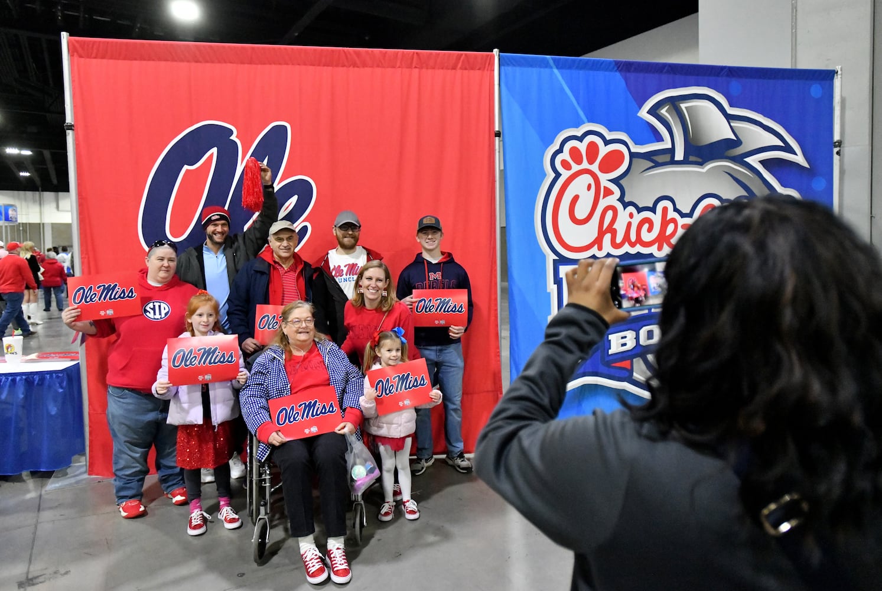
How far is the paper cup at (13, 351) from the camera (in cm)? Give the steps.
Opposite edges: (12, 336), (12, 363)
Real size ≈ 18.2 cm
Size in the image = 363 − 336 = 27 px
Focal length ≈ 570 px
Depth = focal length × real size / size in the image = 570 × 18.2 / 27 = 384.2 cm
